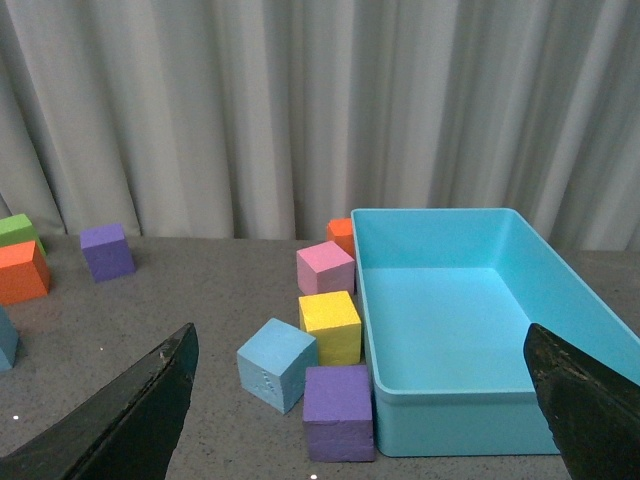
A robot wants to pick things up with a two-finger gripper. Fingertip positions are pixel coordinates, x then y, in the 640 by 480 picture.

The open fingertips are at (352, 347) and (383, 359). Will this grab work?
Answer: Yes

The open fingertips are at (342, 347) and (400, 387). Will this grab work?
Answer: Yes

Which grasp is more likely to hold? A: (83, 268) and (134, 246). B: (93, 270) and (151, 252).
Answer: A

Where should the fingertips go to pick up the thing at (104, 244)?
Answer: [[78, 259], [134, 244]]

